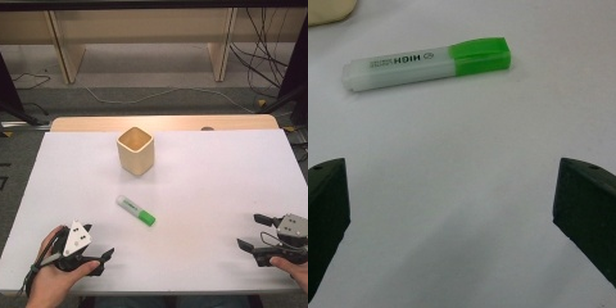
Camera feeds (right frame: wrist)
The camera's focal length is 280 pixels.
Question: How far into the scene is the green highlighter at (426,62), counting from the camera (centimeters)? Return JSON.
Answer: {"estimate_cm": 20.7}

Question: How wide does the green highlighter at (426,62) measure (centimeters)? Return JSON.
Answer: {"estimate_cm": 2.2}

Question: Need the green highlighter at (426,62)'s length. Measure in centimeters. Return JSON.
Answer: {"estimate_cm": 12.5}

